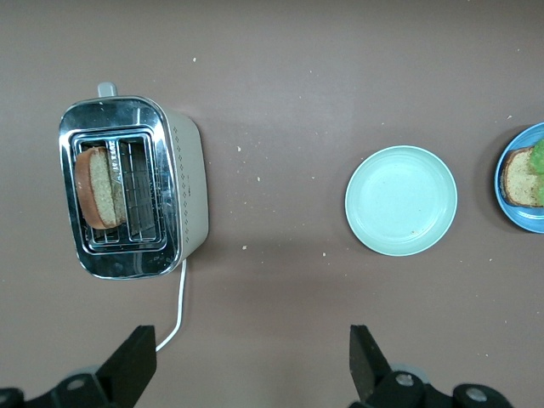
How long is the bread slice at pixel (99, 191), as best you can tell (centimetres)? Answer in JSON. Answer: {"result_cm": 10.1}
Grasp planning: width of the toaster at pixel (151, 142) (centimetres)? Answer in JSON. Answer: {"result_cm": 21.1}
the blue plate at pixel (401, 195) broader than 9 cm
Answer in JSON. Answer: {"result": true}
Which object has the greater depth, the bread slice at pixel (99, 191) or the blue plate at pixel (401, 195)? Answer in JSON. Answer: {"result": "blue plate"}
